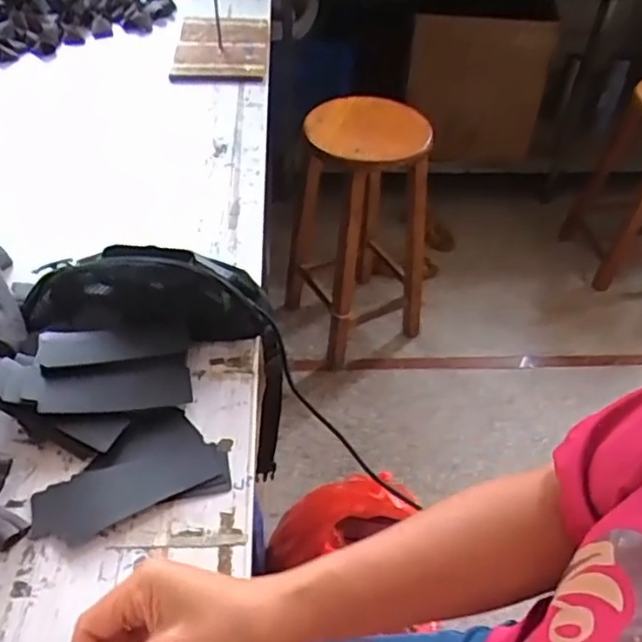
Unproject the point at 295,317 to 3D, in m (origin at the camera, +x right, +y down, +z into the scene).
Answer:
(-0.075, -0.012, 1.861)

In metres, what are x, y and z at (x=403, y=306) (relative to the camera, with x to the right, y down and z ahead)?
(0.224, -0.039, 1.723)

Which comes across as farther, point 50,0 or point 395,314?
point 395,314

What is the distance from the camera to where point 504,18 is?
1734 mm

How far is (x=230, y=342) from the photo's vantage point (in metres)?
0.730

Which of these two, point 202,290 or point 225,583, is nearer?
point 225,583

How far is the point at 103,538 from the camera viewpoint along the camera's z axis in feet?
1.882

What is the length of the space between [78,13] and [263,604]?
131.1 centimetres

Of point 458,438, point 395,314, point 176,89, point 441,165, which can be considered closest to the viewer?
point 176,89

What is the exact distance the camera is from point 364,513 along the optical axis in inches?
47.23

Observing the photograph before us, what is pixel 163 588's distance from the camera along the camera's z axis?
35.6cm

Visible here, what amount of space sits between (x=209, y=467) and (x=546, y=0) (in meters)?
1.681

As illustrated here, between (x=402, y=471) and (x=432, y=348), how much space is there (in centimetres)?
44.5

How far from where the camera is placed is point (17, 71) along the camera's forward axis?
1258mm

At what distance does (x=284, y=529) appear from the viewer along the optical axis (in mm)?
1202

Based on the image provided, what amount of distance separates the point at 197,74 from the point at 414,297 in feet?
2.675

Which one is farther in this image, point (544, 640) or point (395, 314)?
point (395, 314)

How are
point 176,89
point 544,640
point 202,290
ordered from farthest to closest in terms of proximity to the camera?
point 176,89, point 202,290, point 544,640

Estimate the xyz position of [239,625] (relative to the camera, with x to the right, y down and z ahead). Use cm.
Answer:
(-4.5, 16.8, 34.9)

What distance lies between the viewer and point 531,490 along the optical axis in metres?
0.424

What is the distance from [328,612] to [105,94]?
1.192m

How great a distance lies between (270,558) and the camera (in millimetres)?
1193

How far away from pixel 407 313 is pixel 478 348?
246 mm
